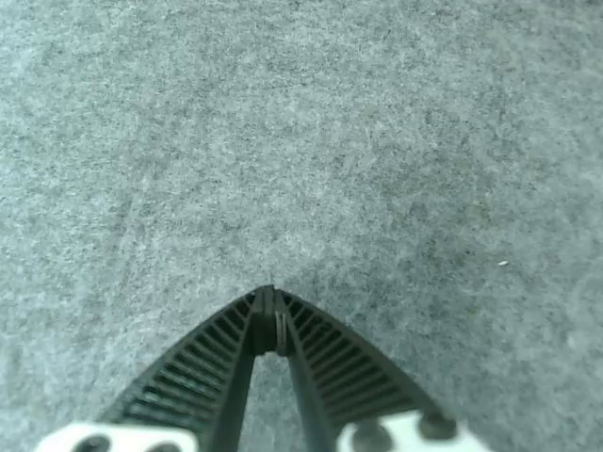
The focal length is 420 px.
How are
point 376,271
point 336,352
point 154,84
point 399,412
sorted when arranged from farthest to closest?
point 154,84 → point 376,271 → point 336,352 → point 399,412

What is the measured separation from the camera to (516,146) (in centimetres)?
18.7

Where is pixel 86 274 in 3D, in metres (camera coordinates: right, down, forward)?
(-0.080, 0.018, 0.160)

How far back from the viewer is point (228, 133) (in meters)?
0.182

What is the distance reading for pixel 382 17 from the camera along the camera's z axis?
207mm

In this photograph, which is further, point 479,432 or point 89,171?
point 89,171

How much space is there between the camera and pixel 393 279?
165 mm

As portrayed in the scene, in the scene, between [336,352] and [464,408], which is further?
[464,408]

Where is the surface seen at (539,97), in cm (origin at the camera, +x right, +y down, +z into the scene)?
(11.0, -5.9, 19.6)

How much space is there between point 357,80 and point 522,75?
78mm

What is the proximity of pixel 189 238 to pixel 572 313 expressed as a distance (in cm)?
15.1

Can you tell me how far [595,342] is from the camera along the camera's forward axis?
16.1cm

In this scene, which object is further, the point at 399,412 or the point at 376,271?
the point at 376,271

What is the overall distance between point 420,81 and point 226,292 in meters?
0.128

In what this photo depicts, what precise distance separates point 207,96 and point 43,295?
0.103 m

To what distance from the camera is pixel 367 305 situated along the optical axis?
0.161 meters

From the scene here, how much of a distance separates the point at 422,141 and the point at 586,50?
0.102 meters

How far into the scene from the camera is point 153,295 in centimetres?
15.9

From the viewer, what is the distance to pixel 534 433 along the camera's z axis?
150 millimetres

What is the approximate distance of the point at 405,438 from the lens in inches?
2.75

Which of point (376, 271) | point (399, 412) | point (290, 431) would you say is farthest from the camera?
point (376, 271)

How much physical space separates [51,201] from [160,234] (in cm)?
4.6

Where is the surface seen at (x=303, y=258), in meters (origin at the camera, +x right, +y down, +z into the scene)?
(0.002, 0.013, 0.166)
